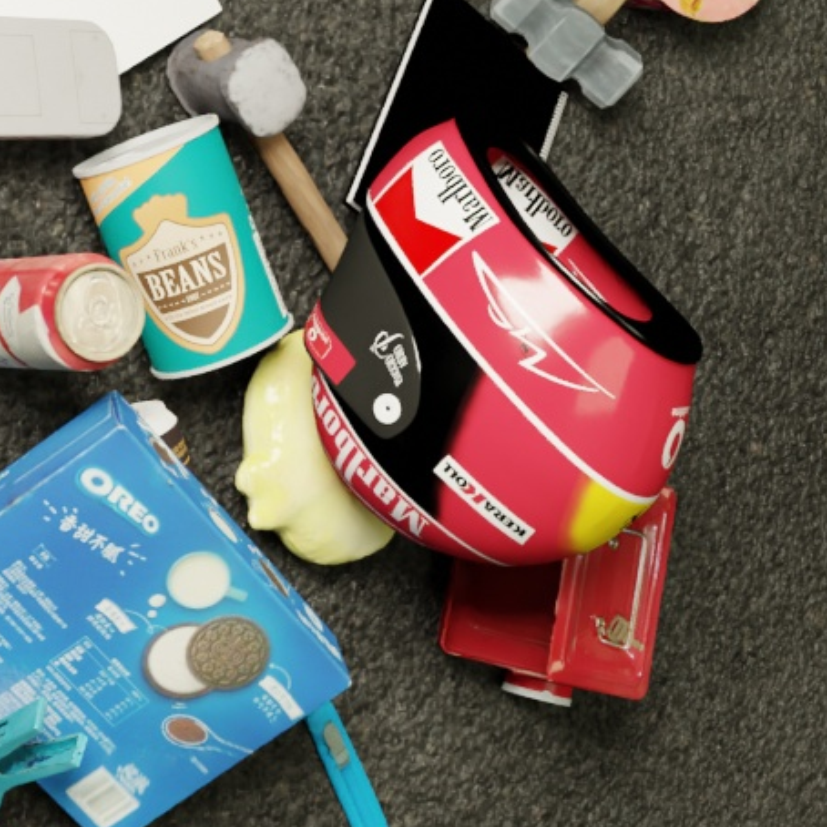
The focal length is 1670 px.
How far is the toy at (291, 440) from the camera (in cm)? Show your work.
Edge pixels: (264, 355), (357, 561)
Physical span: about 15.6 cm
Span in pixels = sqrt((357 - 264)^2 + (561 - 355)^2) = 226 px
Depth = focal length * physical span / span in pixels = 1670 * 15.6 / 226 = 115.3 cm
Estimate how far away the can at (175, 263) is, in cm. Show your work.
Edge pixels: (142, 134), (233, 363)
Physical span: about 16.1 cm
Span in pixels = sqrt((233 - 142)^2 + (363 - 134)^2) = 246 px
Depth = focal length * physical span / span in pixels = 1670 * 16.1 / 246 = 109.3 cm
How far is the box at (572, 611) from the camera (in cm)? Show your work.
Edge pixels: (447, 596), (663, 596)
Physical span: about 15.6 cm
Span in pixels = 663 - 447 = 216 px
Depth = focal length * physical span / span in pixels = 1670 * 15.6 / 216 = 120.6 cm
